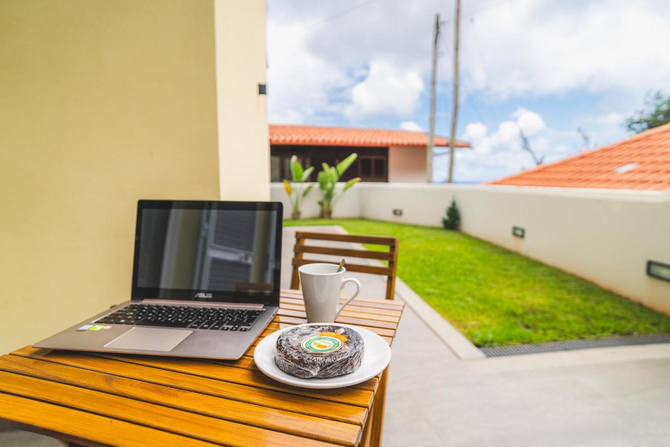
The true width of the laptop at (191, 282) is 34 centimeters.
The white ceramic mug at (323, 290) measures 10 centimeters across.
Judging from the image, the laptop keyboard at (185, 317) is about 27 centimeters long.
